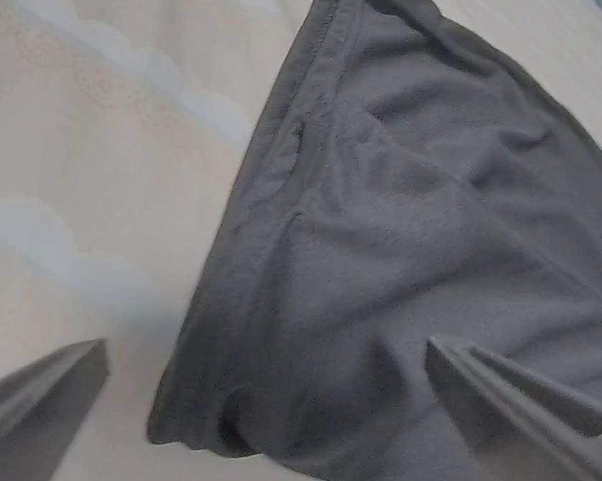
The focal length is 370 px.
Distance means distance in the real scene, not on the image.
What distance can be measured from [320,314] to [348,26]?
150 millimetres

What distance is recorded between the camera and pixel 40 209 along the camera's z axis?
3.76 inches

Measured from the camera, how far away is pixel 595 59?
1.632 feet

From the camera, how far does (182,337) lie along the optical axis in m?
0.102

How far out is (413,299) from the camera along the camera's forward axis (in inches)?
5.50

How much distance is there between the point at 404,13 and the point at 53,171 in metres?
0.213

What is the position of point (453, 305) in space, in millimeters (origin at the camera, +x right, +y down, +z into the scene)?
(60, 27, 147)

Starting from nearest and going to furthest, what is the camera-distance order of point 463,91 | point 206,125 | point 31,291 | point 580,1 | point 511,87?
point 31,291, point 206,125, point 463,91, point 511,87, point 580,1

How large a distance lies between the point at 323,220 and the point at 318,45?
91 mm

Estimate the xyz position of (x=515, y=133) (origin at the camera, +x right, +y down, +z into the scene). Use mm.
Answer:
(140, -64, 218)

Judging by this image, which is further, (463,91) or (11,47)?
(463,91)

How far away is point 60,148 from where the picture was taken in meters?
0.102

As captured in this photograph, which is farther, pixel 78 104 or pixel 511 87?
pixel 511 87

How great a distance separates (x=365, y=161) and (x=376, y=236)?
1.25 inches

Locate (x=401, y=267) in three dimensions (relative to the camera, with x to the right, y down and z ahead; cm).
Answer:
(3.6, 1.0, 13.6)

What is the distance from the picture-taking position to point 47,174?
0.099 m

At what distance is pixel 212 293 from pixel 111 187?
4.7cm

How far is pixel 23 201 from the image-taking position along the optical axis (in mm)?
94

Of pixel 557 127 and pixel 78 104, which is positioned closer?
pixel 78 104

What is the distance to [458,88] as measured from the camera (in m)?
0.206

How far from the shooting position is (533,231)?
19.0cm

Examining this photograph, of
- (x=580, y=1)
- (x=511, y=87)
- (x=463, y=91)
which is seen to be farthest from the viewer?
(x=580, y=1)

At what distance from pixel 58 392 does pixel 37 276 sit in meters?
0.038
